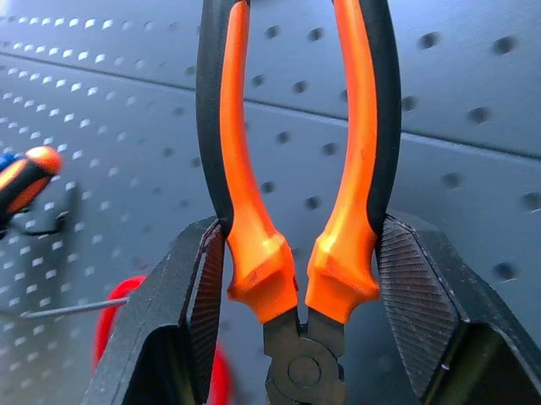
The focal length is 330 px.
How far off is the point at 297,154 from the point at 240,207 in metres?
0.071

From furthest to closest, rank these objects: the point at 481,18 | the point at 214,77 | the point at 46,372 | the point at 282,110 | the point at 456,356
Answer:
the point at 46,372, the point at 282,110, the point at 481,18, the point at 214,77, the point at 456,356

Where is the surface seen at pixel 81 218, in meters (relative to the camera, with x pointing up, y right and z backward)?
(-0.013, -0.130, -0.233)

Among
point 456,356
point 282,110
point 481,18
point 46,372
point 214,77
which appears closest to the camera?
point 456,356

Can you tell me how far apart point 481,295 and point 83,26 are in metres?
0.302

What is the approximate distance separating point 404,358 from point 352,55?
72 millimetres

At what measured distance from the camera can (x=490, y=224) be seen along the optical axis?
4.62 inches

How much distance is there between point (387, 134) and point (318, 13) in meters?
0.100

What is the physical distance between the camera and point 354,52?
0.077m

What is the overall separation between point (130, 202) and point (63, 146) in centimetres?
9.5

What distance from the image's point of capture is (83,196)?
0.770ft

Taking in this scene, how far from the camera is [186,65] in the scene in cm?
19.1

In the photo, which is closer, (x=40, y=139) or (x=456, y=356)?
(x=456, y=356)

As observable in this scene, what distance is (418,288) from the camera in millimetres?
71

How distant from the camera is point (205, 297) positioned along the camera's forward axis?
74mm

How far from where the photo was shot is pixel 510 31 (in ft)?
0.383

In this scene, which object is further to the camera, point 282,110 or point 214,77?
point 282,110

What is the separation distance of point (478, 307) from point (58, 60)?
32.3 centimetres

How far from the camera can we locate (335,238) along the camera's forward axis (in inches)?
3.39

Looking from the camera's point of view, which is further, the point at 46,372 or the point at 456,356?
the point at 46,372

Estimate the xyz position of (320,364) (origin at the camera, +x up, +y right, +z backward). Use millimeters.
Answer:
(-43, 14, -86)

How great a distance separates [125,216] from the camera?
209mm

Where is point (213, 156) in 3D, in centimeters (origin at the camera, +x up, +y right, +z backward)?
(1.1, -1.3, -8.5)
